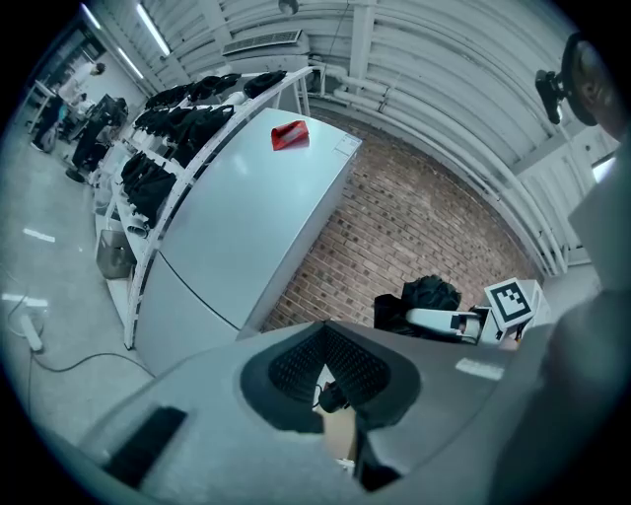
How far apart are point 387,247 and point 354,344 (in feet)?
3.595

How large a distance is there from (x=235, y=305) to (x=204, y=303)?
12.5cm

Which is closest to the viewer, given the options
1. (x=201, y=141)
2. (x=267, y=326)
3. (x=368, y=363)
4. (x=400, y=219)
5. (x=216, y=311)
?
(x=368, y=363)

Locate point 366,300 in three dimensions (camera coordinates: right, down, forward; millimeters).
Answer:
(324, 351, 1004)

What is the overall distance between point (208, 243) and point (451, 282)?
1.599 m

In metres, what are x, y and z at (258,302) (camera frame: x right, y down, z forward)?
(-0.202, 0.168, 0.451)

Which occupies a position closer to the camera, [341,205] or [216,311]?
[216,311]

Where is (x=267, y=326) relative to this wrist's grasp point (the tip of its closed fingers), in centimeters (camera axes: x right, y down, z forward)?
(-40.0, 51.0, 88.7)

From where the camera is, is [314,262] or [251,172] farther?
[314,262]

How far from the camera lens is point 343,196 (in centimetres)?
112.7

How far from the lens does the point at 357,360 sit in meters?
0.073

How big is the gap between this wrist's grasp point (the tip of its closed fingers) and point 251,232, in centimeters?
43.1

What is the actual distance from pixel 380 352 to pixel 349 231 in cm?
105.5

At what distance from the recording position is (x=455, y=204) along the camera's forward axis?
1090mm

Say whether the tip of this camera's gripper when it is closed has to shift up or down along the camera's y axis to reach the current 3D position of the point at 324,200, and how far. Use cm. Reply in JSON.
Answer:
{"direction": "up", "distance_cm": 24.2}

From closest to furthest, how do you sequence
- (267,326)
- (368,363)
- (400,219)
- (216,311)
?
(368,363) → (216,311) → (267,326) → (400,219)

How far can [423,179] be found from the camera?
113.5 cm

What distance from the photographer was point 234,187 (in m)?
0.476

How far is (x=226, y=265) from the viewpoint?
44.0cm

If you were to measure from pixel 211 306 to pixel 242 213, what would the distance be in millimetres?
334

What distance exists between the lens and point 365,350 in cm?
6.8

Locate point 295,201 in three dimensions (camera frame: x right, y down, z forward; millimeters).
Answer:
(-84, -162, 471)

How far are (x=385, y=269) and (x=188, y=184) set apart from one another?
1.247 m

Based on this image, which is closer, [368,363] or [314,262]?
[368,363]

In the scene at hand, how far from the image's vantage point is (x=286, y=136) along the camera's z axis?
0.491 metres

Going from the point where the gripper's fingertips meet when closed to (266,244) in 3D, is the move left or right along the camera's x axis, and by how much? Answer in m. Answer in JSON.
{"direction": "left", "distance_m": 0.178}

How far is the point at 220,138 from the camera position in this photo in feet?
1.617
